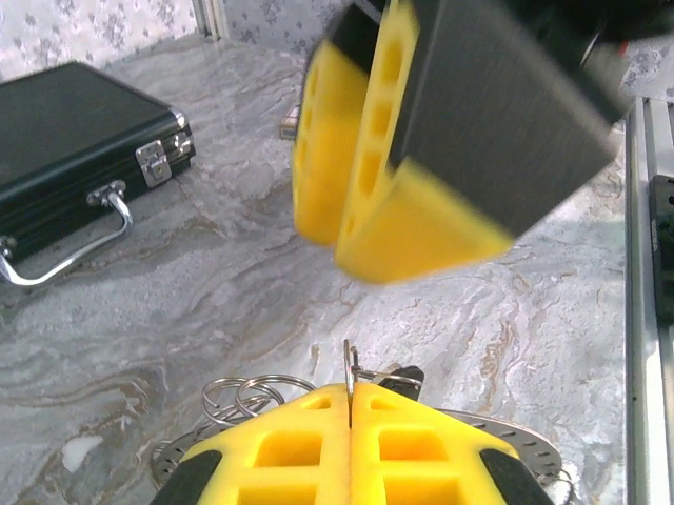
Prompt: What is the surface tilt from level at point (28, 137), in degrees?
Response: 1°

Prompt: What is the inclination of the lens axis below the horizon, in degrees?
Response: 46°

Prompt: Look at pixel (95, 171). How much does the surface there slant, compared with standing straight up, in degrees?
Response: 5°

